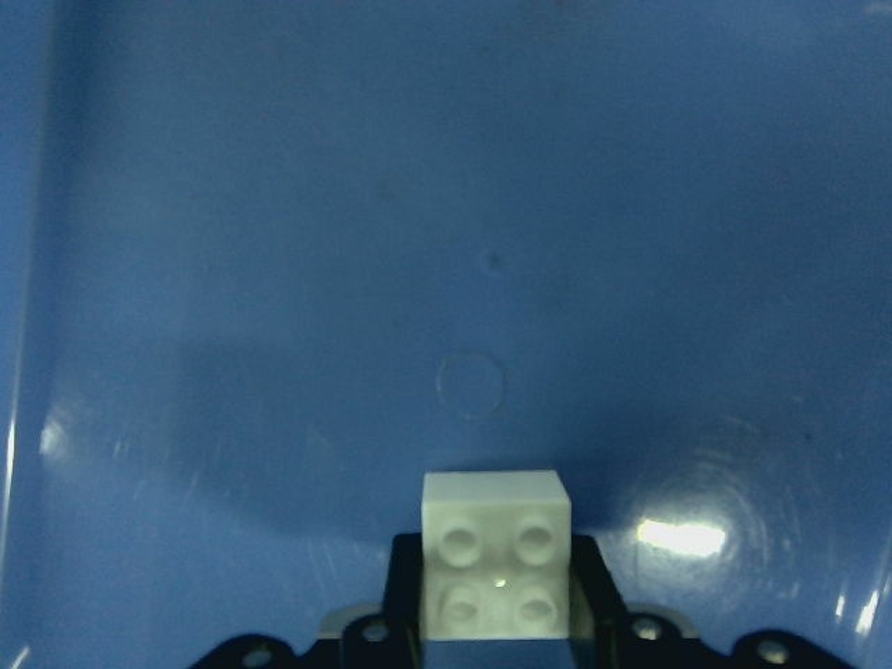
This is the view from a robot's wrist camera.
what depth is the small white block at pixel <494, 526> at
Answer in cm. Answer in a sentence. From where the picture was taken, the small white block at pixel <494, 526> is about 14 cm away.
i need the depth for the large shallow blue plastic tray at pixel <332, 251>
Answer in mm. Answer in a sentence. The large shallow blue plastic tray at pixel <332, 251> is at a depth of 151 mm.
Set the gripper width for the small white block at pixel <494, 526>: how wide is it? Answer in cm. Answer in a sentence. The width of the small white block at pixel <494, 526> is 3 cm.
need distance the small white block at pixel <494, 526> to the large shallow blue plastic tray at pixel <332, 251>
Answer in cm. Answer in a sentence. The straight-line distance between the small white block at pixel <494, 526> and the large shallow blue plastic tray at pixel <332, 251> is 7 cm.
